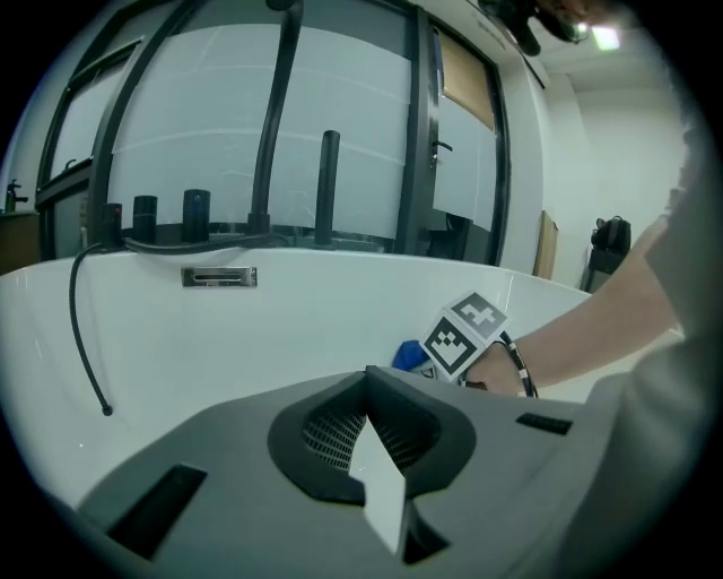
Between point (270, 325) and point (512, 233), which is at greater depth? Point (512, 233).
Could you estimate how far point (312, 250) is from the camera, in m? 0.230 meters.
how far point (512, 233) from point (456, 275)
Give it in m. 1.180 meters.
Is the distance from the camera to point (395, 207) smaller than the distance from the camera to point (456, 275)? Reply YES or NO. NO.
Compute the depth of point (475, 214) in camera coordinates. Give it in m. 0.945 meters.
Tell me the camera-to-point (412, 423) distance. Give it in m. 0.066 meters.
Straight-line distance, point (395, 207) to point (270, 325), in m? 0.776 meters.
